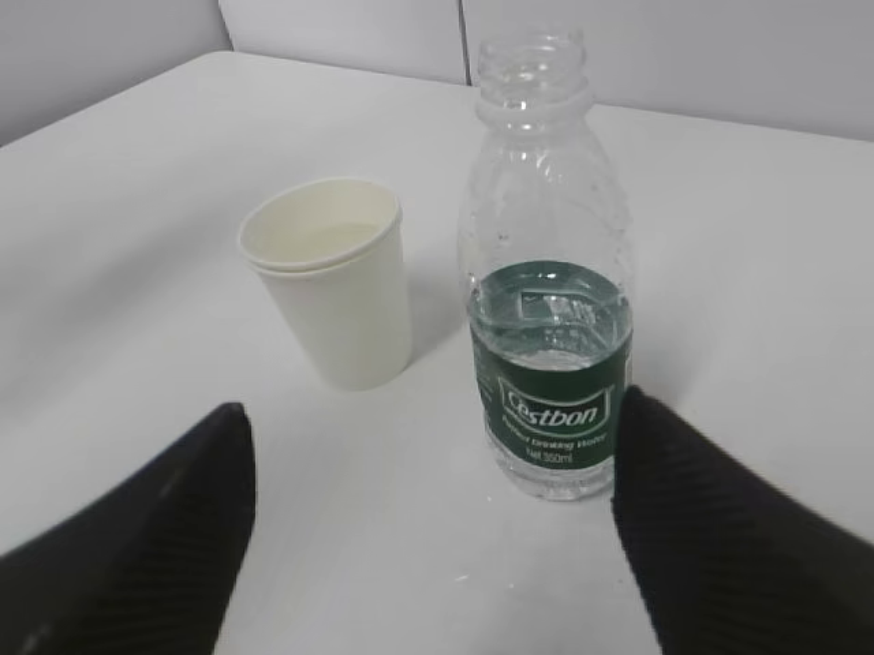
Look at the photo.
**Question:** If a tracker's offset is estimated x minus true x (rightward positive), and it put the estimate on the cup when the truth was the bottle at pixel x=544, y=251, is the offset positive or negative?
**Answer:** negative

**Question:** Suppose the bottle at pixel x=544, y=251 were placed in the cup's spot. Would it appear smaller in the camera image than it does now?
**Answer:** yes

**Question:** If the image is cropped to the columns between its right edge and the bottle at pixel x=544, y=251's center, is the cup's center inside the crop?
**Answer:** no

